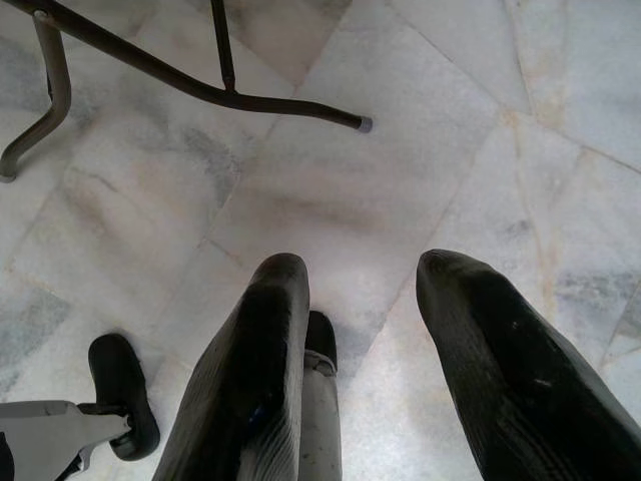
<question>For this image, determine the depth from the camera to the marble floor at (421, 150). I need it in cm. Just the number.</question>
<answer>69</answer>
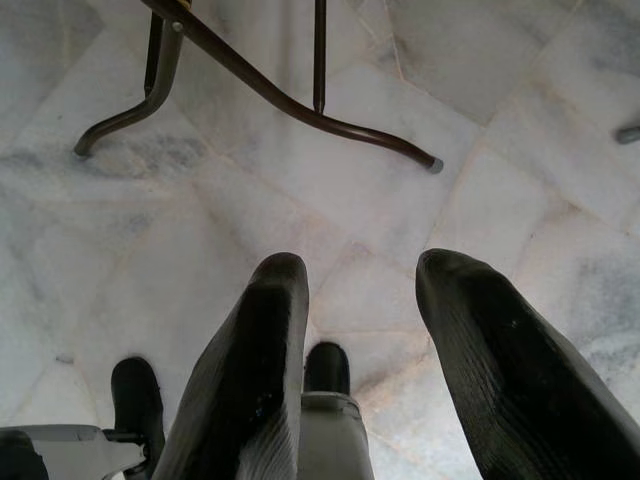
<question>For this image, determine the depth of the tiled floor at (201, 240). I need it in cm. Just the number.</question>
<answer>70</answer>
